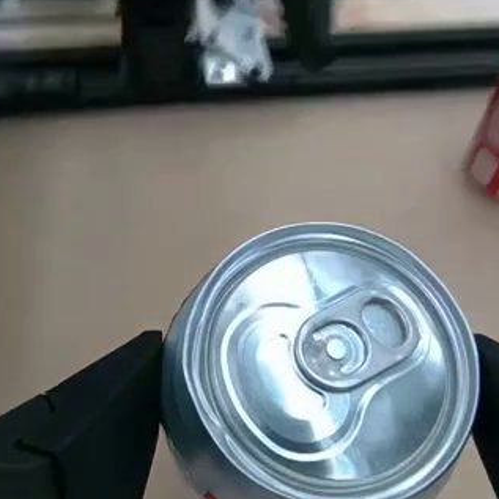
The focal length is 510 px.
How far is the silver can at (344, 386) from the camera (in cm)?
9.1
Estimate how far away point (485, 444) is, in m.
0.093
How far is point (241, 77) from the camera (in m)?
0.393
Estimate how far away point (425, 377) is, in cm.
8.9
